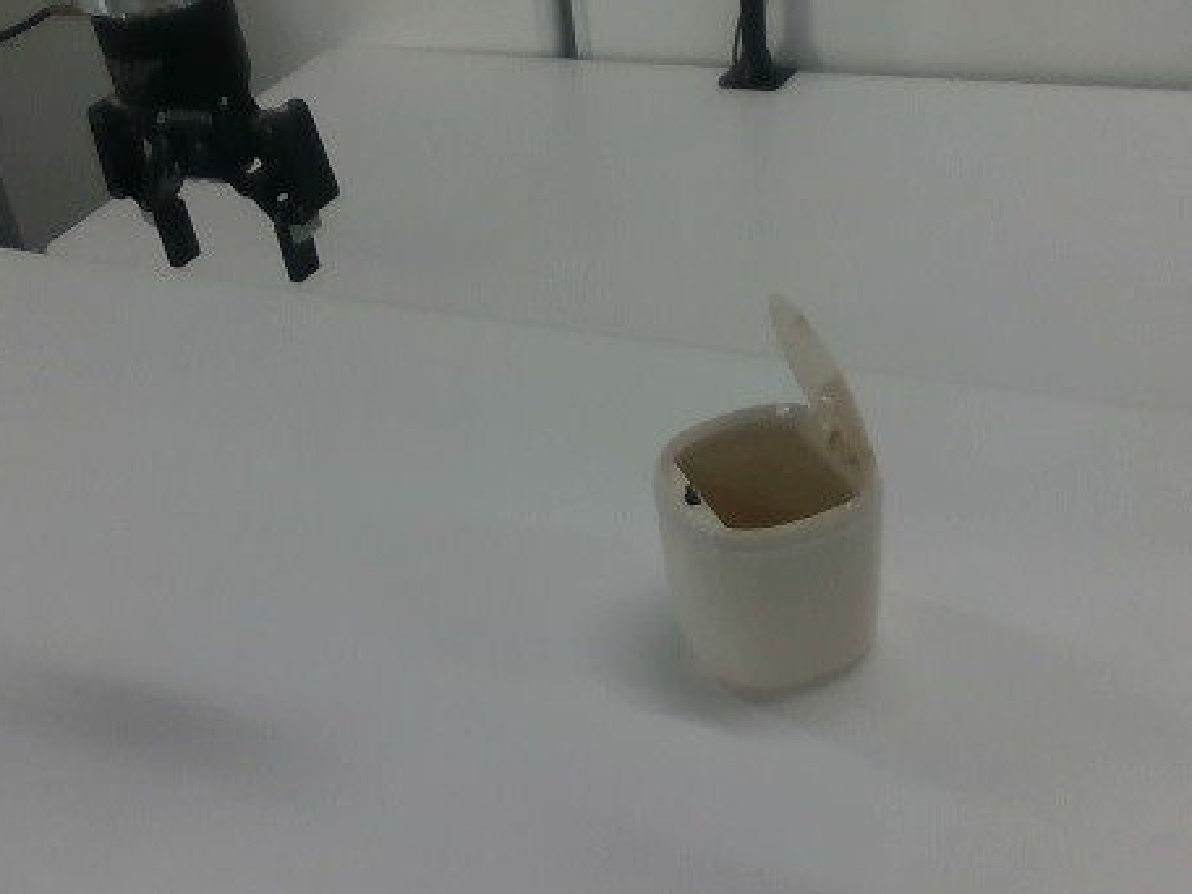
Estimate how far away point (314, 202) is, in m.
0.87
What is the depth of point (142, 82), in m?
0.84
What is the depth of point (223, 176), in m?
0.87
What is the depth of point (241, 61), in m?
0.86
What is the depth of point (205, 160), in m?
0.87
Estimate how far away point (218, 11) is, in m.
0.83
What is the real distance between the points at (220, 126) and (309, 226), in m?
0.07
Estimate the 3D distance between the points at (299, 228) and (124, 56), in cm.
13.0
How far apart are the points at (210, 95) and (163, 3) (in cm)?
5.2
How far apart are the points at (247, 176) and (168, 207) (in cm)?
8.9
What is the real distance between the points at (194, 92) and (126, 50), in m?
0.04
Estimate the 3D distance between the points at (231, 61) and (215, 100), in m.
0.02
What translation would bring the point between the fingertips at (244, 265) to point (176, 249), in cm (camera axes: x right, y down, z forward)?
-4.3, -1.0, 1.1
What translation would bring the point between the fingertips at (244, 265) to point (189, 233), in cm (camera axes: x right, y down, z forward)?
-3.6, -2.1, 1.9
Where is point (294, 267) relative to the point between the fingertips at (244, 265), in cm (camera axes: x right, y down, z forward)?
3.5, 0.5, -3.7
